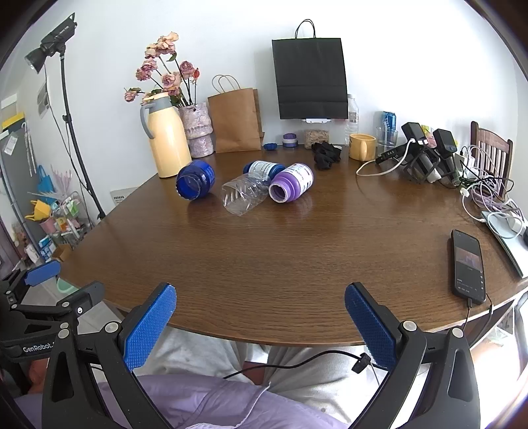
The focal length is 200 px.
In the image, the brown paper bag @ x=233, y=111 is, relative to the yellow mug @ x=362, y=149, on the left.
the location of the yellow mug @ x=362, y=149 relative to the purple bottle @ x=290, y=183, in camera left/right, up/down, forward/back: 0.257 m to the right, 0.154 m up and 0.170 m forward
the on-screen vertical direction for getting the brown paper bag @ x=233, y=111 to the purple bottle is down
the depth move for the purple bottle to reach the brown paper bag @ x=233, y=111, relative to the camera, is farther
